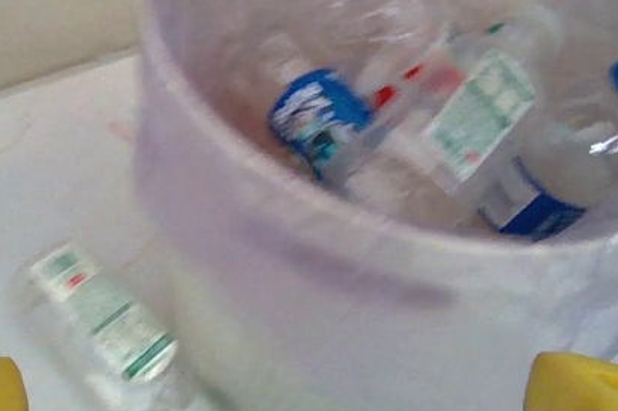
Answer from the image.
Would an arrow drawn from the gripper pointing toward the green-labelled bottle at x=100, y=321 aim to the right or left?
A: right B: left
B
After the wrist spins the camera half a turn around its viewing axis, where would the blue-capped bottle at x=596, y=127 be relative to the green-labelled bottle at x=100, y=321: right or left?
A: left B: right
A
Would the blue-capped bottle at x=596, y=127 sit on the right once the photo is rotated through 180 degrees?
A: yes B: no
B
